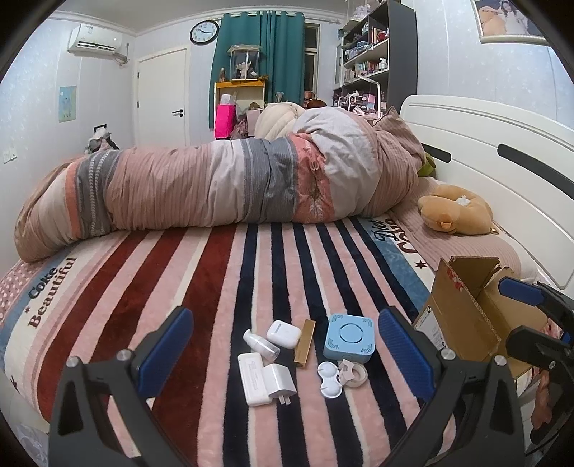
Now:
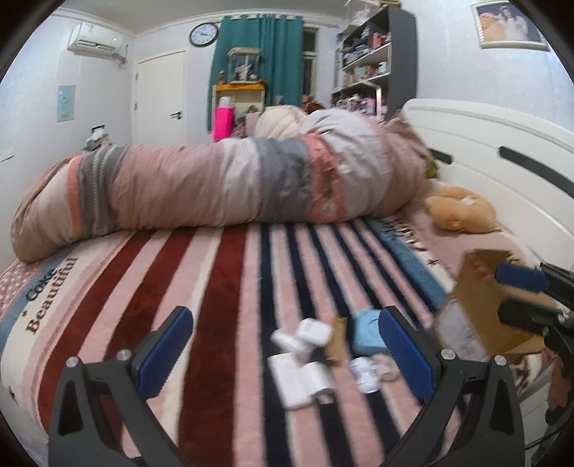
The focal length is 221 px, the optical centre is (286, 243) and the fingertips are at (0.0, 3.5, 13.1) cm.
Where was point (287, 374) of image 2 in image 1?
[252, 373]
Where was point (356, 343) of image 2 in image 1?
[325, 347]
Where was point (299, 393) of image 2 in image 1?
[260, 392]
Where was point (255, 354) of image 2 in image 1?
[225, 352]
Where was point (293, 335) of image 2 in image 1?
[262, 336]
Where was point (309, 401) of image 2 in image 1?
[269, 400]
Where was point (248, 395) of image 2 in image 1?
[214, 389]
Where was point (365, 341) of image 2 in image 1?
[334, 346]
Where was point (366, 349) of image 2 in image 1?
[334, 354]
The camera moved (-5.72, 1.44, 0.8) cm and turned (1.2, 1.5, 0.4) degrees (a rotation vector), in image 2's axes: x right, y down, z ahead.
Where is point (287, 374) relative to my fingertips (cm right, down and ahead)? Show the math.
Same point in image 1: (252, 373)
Lens distortion: too large to triangulate
Estimated depth ≈ 25.8 cm
Right of the camera ≈ 0.2 cm
Down from the camera ≈ 17.6 cm
Offset = (right, down, depth) - fingertips = (0.2, 17.6, 25.8) - (0.0, 3.5, 13.1) = (0.2, 14.1, 12.7) cm
If I closed now, would that point be between the fingertips? no
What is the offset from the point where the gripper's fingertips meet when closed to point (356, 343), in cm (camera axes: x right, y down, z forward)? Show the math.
Same point in image 1: (325, 347)
Lens distortion: too large to triangulate
Estimated depth ≈ 30.7 cm
Right of the camera ≈ 10.8 cm
Down from the camera ≈ 15.6 cm
Offset = (right, down, depth) - fingertips = (10.8, 15.6, 30.7) - (0.0, 3.5, 13.1) = (10.8, 12.1, 17.6) cm
If I closed now, would that point be between the fingertips? no
